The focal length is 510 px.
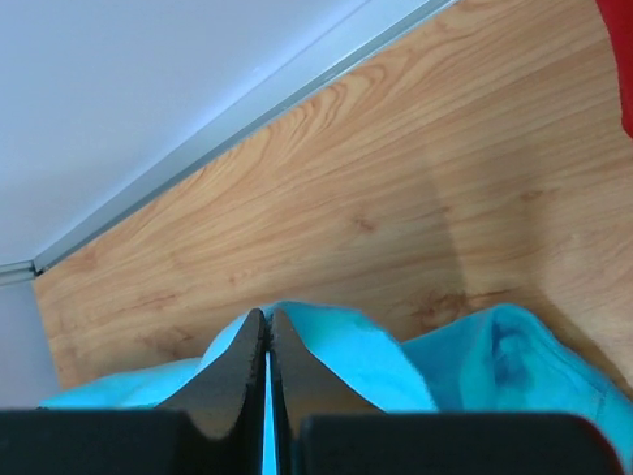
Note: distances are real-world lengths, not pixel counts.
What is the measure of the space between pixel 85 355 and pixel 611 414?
2.155ft

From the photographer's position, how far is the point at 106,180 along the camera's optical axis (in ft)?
1.54

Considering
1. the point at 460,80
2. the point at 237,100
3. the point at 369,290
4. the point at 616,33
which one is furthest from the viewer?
the point at 237,100

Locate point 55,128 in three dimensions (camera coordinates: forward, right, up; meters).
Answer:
(0.319, -0.172, 0.072)

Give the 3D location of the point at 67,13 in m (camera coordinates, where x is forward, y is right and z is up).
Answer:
(0.211, -0.108, 0.097)

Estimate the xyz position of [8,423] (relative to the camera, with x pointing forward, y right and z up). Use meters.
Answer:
(0.032, -0.021, -0.013)

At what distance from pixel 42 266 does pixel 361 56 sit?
2.243 ft

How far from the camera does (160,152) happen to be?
43.3 cm

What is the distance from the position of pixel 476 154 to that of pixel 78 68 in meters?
0.21

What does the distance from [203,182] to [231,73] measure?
0.409 feet

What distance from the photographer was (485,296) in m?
0.27

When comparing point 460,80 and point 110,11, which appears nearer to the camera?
point 110,11

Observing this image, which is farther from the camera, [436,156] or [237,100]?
[237,100]

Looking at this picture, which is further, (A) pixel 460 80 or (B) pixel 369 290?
(B) pixel 369 290

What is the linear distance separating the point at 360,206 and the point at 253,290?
13.0 cm

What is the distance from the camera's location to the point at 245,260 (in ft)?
1.31

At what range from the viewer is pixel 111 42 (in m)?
0.24

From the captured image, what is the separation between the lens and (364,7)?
0.28 m

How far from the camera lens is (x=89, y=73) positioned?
0.872 ft

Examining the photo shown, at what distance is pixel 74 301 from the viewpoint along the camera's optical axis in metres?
0.68

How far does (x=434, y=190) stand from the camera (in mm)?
280

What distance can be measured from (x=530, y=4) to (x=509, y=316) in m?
0.14

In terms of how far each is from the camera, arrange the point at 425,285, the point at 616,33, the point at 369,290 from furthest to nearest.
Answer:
the point at 369,290, the point at 425,285, the point at 616,33
